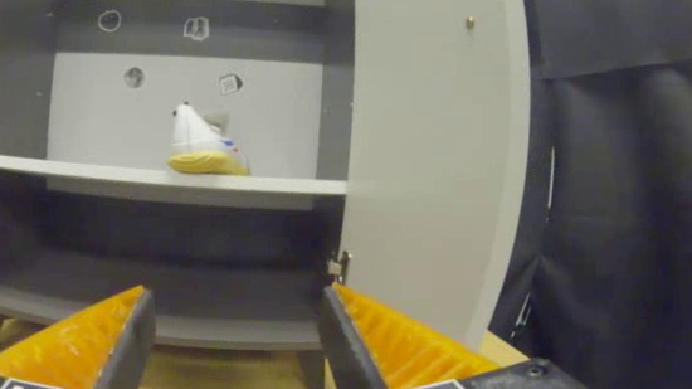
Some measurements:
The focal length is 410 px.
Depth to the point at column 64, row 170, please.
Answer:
Depth: 0.356 m.
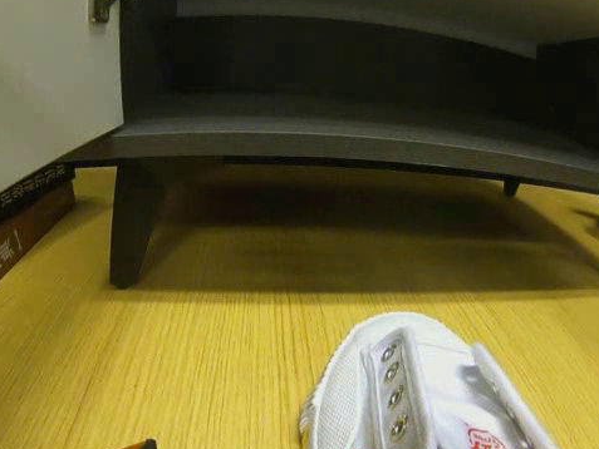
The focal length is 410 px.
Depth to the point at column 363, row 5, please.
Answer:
Depth: 0.386 m.
